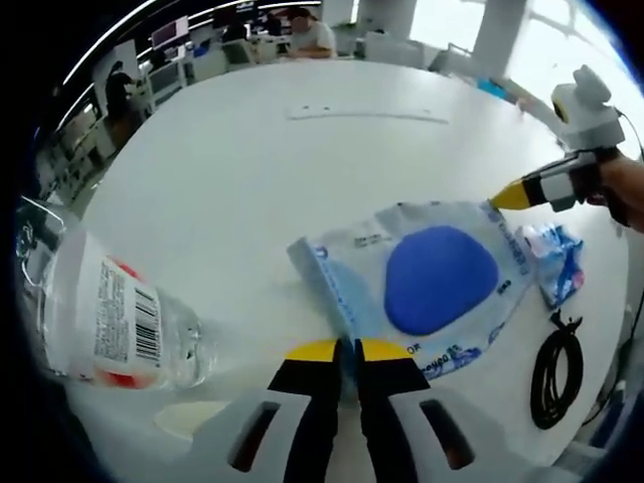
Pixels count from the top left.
Prompt: What's the camera's distance to the white table at column 303, row 171?
Response: 20.6 cm from the camera.

Prompt: please estimate depth for the surface at column 294, row 329
Response: Close to 13.0 cm.

Prompt: In this image, is the surface at column 277, row 248 over 20 cm away from the camera? Write 1 for yes and 0 for no.
Response: 0

Prompt: How far back from the lens is the surface at column 487, row 278?
Response: Roughly 14.7 cm.

Prompt: Let me know whether the surface at column 357, row 305 is farther from the camera than 30 cm. Write 1 for yes and 0 for no.
Response: 0

Prompt: Tell me if the surface at column 221, row 86 is nearer to the camera than 80 cm. Write 1 for yes and 0 for no.
Response: 1

